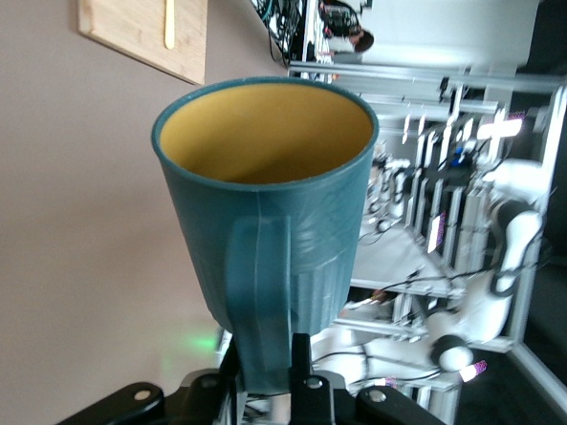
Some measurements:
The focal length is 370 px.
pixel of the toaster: Not found.
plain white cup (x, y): Not in frame.
range to the cup at <271, 200>: 10.8 centimetres.
